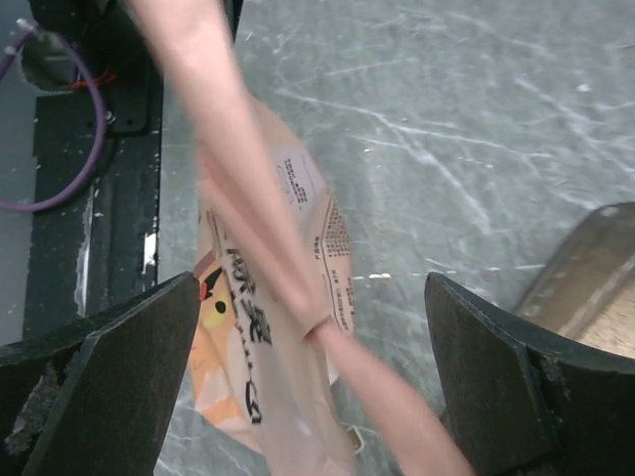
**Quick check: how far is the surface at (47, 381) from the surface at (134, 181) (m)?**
Estimated: 0.356m.

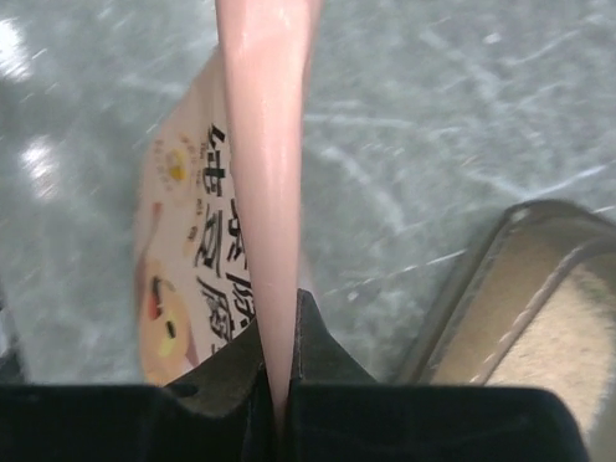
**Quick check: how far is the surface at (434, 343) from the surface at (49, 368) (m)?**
Estimated: 0.287m.

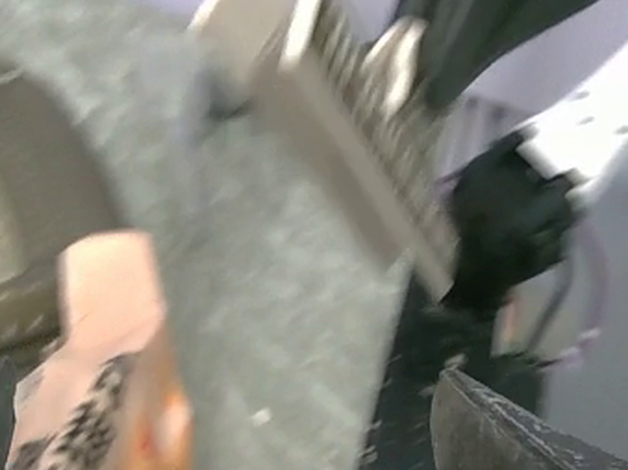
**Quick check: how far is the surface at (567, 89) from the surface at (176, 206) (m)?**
Estimated: 0.443m.

